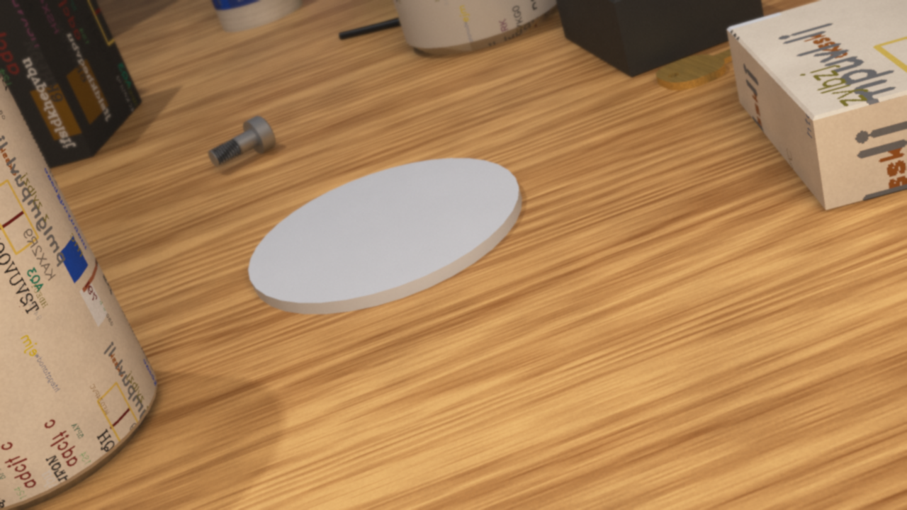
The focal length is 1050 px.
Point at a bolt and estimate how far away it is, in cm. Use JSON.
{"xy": [245, 142], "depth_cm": 44.0}
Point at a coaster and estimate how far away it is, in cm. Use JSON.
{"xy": [385, 236], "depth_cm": 33.0}
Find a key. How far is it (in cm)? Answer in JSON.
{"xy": [693, 71], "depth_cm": 37.9}
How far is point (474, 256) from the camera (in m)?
0.306
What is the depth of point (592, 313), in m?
0.264
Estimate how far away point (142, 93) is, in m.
0.605
